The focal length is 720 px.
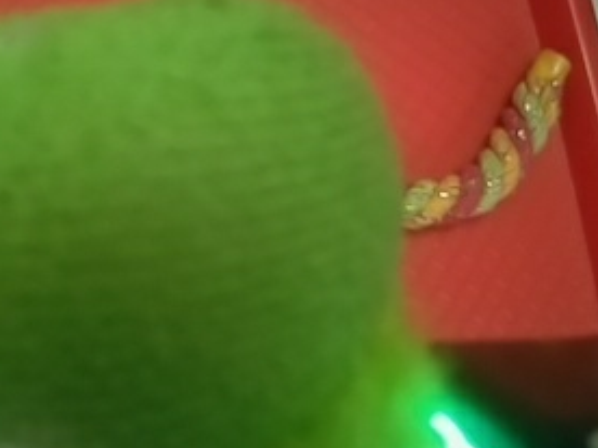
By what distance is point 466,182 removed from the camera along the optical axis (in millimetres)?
260

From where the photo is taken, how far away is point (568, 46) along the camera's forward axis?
0.909 ft

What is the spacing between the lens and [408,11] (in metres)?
0.277

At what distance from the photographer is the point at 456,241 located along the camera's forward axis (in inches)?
10.83

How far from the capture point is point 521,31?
0.287 m

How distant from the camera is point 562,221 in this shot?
0.933 feet

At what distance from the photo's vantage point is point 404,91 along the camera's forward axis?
0.275 meters

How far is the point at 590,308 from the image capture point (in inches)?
11.20
